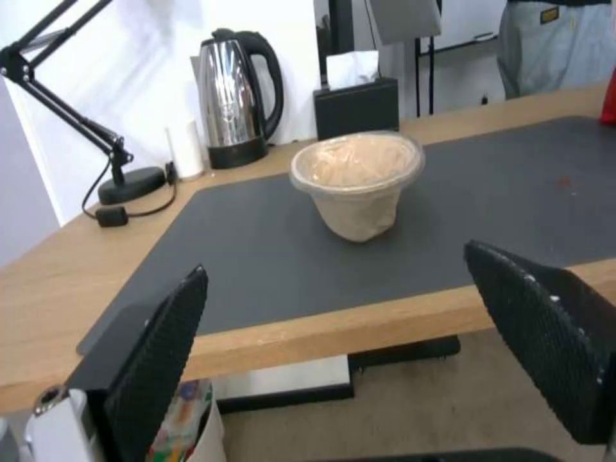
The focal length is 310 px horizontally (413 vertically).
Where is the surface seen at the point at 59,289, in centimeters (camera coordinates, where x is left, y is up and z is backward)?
(30.9, -5.2, -38.5)

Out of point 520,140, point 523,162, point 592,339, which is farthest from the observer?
point 520,140

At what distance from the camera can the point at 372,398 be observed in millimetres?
1131

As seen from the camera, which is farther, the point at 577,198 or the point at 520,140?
the point at 520,140

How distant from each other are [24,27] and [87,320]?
0.82 metres

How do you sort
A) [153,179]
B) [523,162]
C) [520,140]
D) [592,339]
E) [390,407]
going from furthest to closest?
1. [390,407]
2. [153,179]
3. [520,140]
4. [523,162]
5. [592,339]

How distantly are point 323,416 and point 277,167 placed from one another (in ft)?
2.44

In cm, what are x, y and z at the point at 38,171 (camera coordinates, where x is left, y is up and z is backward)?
(78.6, 13.6, -90.1)

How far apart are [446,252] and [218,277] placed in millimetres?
236

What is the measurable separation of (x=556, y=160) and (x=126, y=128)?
3.154ft

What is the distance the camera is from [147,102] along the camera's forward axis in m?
0.83

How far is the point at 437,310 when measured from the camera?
0.782 feet

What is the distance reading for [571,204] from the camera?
33.7 cm

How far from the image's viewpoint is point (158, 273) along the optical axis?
1.208 feet

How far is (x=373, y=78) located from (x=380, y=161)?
40.2cm

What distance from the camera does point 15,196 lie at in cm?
84.6

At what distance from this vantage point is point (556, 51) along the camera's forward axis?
43.02 inches

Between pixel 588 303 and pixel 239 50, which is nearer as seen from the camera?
pixel 588 303

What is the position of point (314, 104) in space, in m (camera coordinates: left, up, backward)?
(-0.017, 0.244, -0.782)

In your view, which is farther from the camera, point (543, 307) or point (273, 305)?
point (273, 305)

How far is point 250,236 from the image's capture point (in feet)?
1.35

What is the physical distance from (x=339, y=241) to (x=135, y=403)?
29.8cm

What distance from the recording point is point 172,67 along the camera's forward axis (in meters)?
0.81
